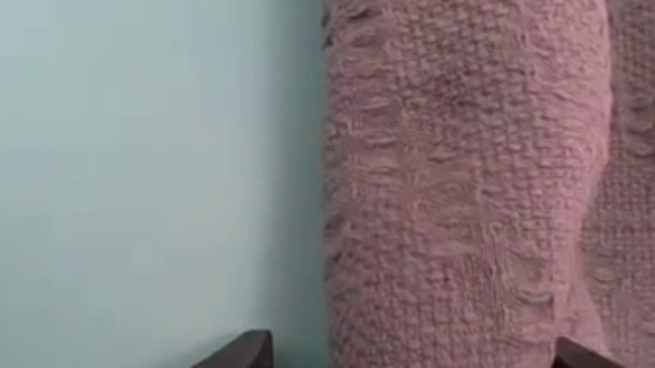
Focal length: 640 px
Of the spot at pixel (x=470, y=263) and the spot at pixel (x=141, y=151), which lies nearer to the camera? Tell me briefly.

The spot at pixel (x=470, y=263) sits closer.

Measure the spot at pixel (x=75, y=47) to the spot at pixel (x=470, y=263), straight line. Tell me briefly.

Somewhere around 3.1 inches.

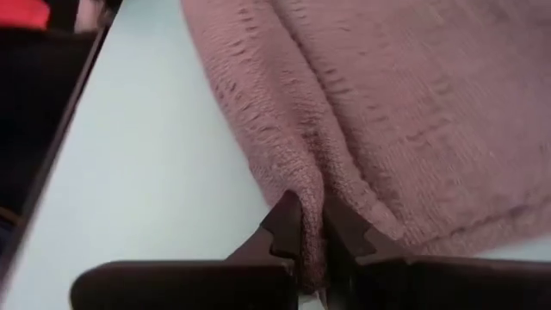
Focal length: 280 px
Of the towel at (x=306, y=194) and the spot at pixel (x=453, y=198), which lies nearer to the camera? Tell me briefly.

The towel at (x=306, y=194) sits closer.

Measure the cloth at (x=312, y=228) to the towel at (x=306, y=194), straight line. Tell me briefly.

Somewhere around 0.4 inches.

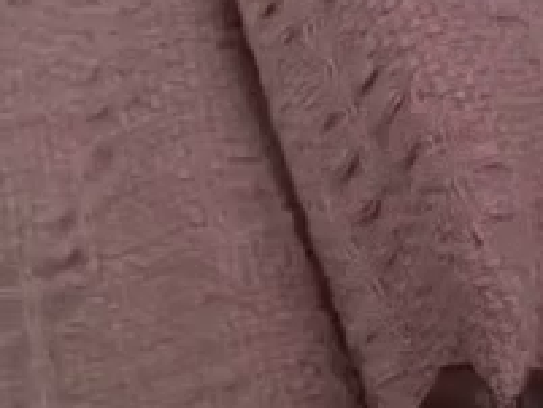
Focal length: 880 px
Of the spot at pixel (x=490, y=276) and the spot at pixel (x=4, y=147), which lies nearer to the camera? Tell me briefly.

The spot at pixel (x=490, y=276) sits closer.

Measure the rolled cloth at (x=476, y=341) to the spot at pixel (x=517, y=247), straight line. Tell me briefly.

Somewhere around 0.5 inches.

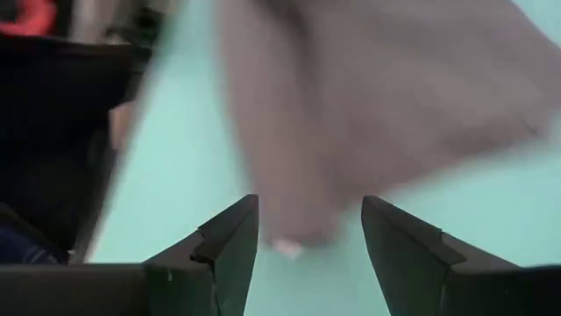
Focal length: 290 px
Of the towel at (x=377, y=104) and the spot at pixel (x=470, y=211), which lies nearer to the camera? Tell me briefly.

The spot at pixel (x=470, y=211) sits closer.

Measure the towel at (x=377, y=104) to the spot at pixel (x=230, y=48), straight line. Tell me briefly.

Somewhere around 6.3 inches.

